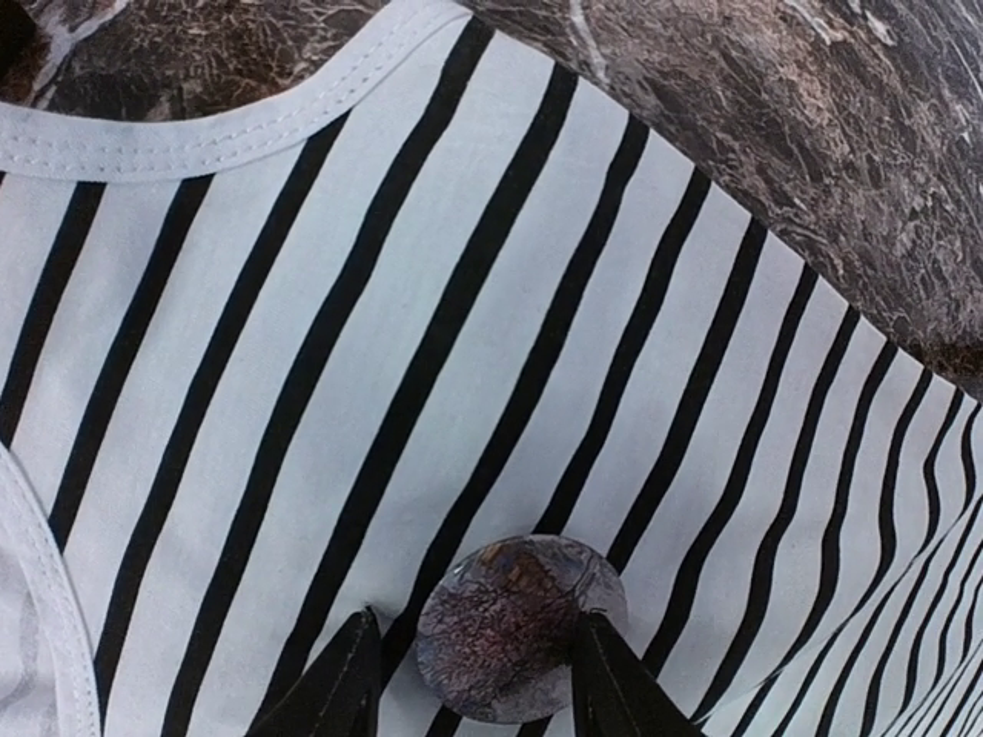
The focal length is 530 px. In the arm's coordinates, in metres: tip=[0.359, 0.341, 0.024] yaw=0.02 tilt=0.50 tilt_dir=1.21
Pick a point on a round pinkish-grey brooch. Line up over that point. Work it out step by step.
Round pinkish-grey brooch: pixel (496, 628)
Going straight down, the gripper lands at: (479, 636)
Gap right in the image ≈ 0.003 m
Gap up in the image ≈ 0.003 m
Image right, in the arm's axes = (cos(yaw), sin(yaw)) = (cos(0.02), sin(0.02)) = (1.000, 0.020)
Image up, in the arm's axes = (-sin(yaw), cos(yaw)) = (-0.020, 1.000)
Move = gap right × image right + gap up × image up = 0.003 × (1.000, 0.020) + 0.003 × (-0.020, 1.000) = (0.003, 0.003) m
New position = tip + move = (0.359, 0.341) + (0.003, 0.003) = (0.362, 0.344) m
Distance to move = √(0.003² + 0.003²) = 0.004 m
Lined up to begin with (within 0.02 m)? 0.004 < 0.02, so yes
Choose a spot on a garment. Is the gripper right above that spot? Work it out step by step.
Garment: pixel (387, 318)
Going straight down, the gripper lands at: (479, 636)
Gap right in the image ≈ -0.016 m
Gap up in the image ≈ 0.060 m
Image right, in the arm's axes = (cos(yaw), sin(yaw)) = (cos(0.02), sin(0.02)) = (1.000, 0.020)
Image up, in the arm's axes = (-sin(yaw), cos(yaw)) = (-0.020, 1.000)
Move = gap right × image right + gap up × image up = -0.016 × (1.000, 0.020) + 0.060 × (-0.020, 1.000) = (-0.017, 0.060) m
New position = tip + move = (0.359, 0.341) + (-0.017, 0.060) = (0.342, 0.401) m
Distance to move = √((-0.017)² + 0.060²) = 0.062 m
Lined up (within 0.02 m)? 0.062 ≥ 0.02, so no
